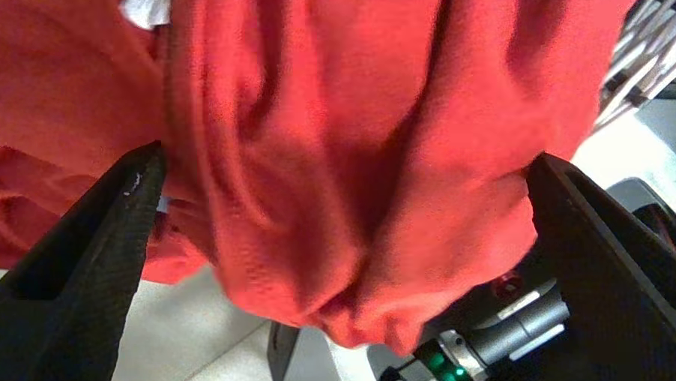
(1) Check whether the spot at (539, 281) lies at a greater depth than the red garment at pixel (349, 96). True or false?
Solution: True.
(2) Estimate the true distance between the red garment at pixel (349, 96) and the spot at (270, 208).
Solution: 3.8 cm.
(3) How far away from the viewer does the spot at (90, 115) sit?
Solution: 12.4 cm.
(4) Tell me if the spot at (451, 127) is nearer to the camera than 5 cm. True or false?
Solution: False.
